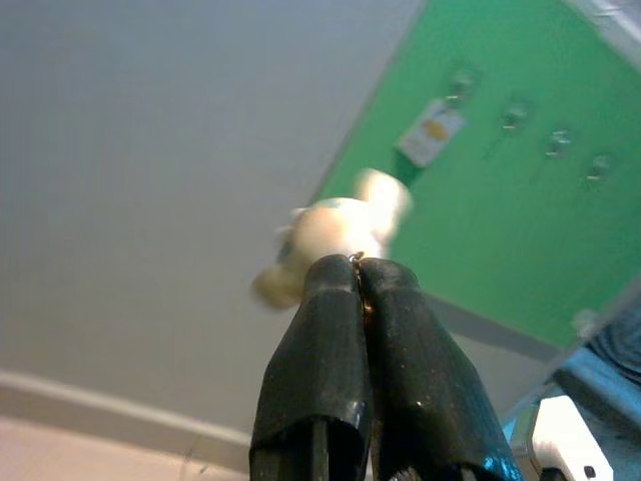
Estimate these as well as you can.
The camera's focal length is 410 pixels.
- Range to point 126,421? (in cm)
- The camera sees point 126,421 at a depth of 81.2cm.
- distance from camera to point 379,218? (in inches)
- Measured from the camera, point 379,218 is 4.6in away.
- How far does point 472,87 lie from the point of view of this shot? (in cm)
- Point 472,87 has a depth from the camera of 53.1cm.
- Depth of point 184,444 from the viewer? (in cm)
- From where the picture was taken, point 184,444 is about 85.2cm away.
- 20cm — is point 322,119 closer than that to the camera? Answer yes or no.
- No.
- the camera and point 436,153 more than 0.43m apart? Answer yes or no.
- Yes.
